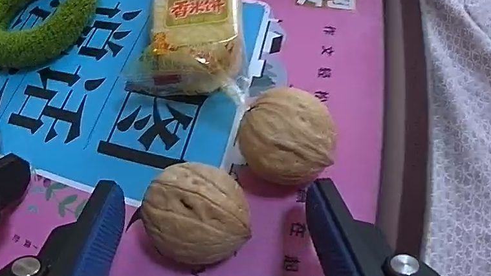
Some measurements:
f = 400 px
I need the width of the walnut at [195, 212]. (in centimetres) 3.2 cm
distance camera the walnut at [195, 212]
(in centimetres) 11.1 cm
